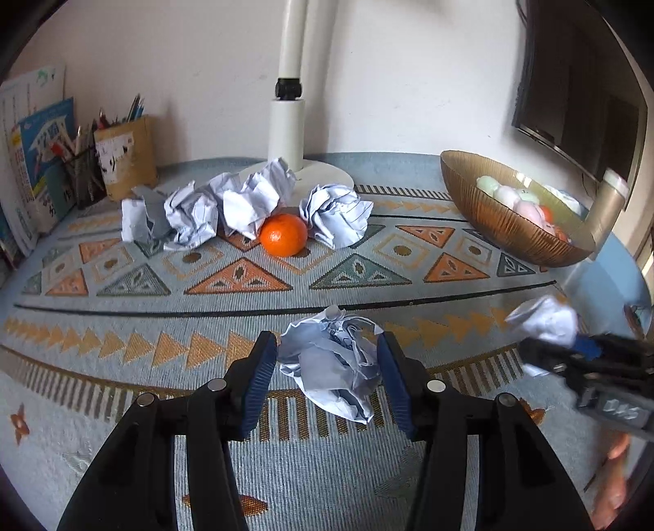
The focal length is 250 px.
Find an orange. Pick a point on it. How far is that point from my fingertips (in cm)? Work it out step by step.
Where the fingertips would meet: pixel (323, 338), depth ≈ 13.1 cm
Orange: pixel (283, 235), depth ≈ 20.0 cm
Ahead = object depth - fingertip depth = 20.0 - 13.1 = 6.9 cm
Right of the fingertips ≈ -3.3 cm
Down from the fingertips ≈ -6.5 cm
Distance = sqrt(ahead^2 + right^2 + down^2) = sqrt(6.9^2 + (-3.3)^2 + (-6.5)^2) = 10.0 cm
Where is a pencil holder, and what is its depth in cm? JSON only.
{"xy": [123, 155], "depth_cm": 23.9}
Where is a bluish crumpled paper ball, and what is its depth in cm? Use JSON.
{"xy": [331, 372], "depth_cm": 10.8}
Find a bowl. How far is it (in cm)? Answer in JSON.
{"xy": [511, 221], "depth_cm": 19.5}
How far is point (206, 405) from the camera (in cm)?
6.3
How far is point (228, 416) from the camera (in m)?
0.07
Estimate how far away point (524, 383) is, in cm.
13.5
